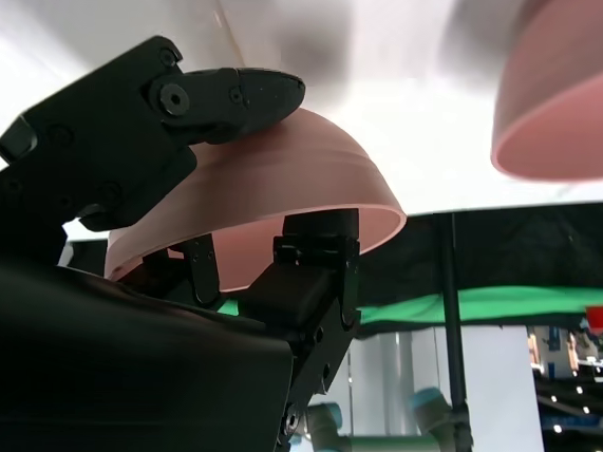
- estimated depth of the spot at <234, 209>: 11.1 centimeters
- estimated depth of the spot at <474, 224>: 76.2 centimeters
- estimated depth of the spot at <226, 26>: 17.6 centimeters
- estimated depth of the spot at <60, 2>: 15.9 centimeters
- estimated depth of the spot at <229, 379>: 7.6 centimeters
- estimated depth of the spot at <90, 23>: 17.0 centimeters
